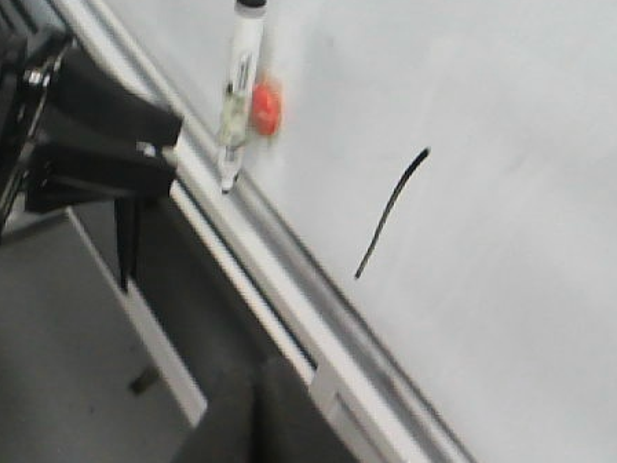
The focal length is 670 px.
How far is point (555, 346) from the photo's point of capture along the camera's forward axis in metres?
0.266

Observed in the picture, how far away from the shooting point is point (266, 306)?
1.597 feet

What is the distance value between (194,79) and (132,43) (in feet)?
0.296

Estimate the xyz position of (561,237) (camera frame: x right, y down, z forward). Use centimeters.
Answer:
(8.8, 0.2, 24.5)

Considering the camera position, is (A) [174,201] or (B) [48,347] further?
(B) [48,347]

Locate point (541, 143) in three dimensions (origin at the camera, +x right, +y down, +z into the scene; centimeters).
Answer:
(7.9, -3.0, 23.6)

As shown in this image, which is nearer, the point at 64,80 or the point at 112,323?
the point at 64,80

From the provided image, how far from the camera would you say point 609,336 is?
0.245 meters

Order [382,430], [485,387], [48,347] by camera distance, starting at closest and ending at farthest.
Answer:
[485,387]
[382,430]
[48,347]

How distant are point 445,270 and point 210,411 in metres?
0.223

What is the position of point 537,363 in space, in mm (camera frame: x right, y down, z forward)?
(91, 52, 278)

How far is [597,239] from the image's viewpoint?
233mm

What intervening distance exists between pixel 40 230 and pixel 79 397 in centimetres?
38.2

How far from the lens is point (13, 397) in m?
1.145

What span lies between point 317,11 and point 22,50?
0.471 ft

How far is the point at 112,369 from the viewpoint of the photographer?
120.7 cm

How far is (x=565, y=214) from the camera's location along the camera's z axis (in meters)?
0.239

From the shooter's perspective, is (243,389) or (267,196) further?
(267,196)

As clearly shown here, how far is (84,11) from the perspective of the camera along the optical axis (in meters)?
0.564

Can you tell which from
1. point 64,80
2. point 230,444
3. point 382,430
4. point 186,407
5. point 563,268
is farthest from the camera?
point 186,407

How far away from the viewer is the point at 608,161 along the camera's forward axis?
21.9 cm

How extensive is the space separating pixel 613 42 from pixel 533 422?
163mm

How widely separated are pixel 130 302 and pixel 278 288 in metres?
0.415
